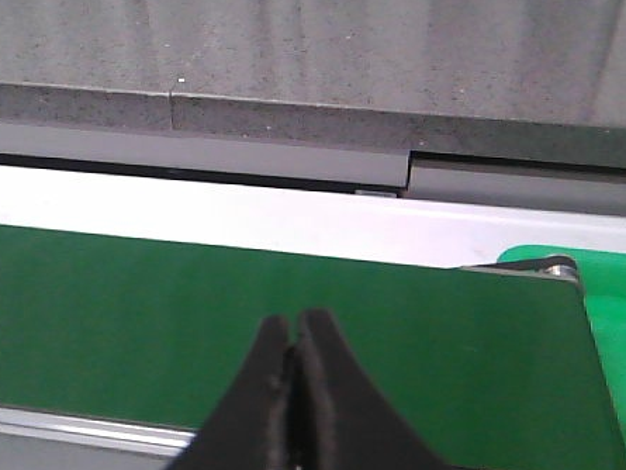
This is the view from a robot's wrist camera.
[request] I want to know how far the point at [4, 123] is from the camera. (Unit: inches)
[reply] 25.9 inches
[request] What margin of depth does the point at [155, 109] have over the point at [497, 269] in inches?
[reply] 5.6 inches
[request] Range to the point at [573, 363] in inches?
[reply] 16.1 inches
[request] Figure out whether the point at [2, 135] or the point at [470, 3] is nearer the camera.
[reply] the point at [2, 135]
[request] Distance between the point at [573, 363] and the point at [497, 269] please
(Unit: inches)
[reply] 3.3 inches
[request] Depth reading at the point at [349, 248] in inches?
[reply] 23.4 inches
